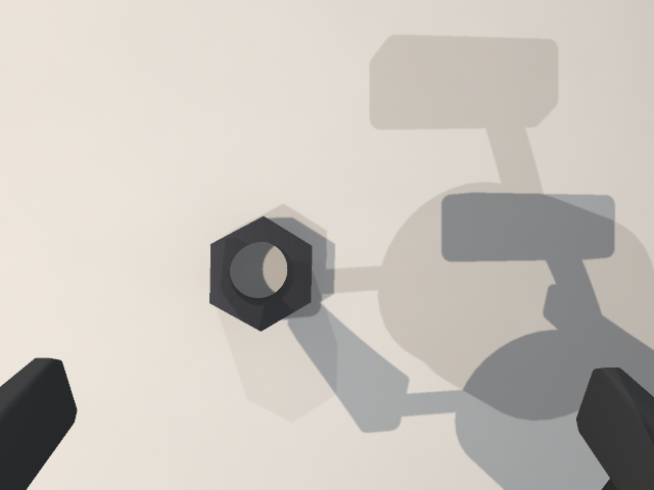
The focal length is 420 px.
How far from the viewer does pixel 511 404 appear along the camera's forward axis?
0.688 feet

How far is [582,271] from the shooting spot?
0.712 ft

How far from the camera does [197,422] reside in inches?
6.95

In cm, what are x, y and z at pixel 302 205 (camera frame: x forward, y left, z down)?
(18.4, 1.1, -1.7)

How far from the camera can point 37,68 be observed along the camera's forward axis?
0.527ft

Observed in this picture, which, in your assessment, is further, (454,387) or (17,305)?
(454,387)

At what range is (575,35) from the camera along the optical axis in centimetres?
21.3

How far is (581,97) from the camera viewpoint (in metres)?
0.214

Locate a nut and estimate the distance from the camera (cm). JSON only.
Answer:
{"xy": [275, 302], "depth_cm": 16.2}

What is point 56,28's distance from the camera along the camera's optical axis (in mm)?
162

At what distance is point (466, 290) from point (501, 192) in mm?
51

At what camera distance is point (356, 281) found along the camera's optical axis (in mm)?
190

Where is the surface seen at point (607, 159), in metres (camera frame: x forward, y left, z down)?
(0.219, -0.146, -0.044)

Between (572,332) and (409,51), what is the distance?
0.162 meters

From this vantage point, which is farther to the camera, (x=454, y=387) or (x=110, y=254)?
(x=454, y=387)

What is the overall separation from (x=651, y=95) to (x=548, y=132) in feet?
0.221

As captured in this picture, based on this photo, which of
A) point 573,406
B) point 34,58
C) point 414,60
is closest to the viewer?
point 34,58

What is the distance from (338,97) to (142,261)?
10.9cm
